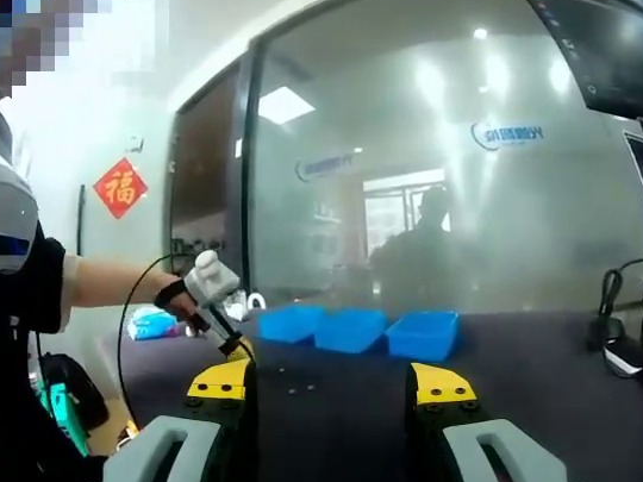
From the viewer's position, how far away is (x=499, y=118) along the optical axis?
560mm

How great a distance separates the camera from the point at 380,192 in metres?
0.77

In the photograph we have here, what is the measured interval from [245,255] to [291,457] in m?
0.95

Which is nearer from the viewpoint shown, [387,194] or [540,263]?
[540,263]

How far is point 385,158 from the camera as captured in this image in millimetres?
763

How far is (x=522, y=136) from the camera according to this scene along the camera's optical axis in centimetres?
52.5

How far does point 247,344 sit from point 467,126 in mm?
809

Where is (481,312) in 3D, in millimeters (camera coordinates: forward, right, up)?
(597, 457, -205)

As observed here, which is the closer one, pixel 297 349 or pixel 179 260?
pixel 297 349

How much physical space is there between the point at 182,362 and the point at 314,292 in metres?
0.57

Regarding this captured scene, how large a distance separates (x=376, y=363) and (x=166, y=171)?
1.92 metres

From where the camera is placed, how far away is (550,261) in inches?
19.15

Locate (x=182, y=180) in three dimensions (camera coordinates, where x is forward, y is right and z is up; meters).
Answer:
(1.573, -0.995, 0.435)

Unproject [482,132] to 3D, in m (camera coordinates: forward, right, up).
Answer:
(0.593, 0.478, 0.331)

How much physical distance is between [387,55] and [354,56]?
14.6cm

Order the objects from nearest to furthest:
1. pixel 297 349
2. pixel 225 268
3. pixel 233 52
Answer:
pixel 225 268, pixel 297 349, pixel 233 52

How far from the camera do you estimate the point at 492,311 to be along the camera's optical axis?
579mm

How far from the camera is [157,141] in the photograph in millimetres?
1535

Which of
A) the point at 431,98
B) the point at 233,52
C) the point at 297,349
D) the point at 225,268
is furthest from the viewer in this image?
the point at 233,52

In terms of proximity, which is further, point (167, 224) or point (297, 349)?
point (167, 224)

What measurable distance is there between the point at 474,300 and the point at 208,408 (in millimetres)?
733

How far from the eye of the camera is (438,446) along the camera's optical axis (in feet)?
0.15

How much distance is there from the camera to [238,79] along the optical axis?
1152 millimetres
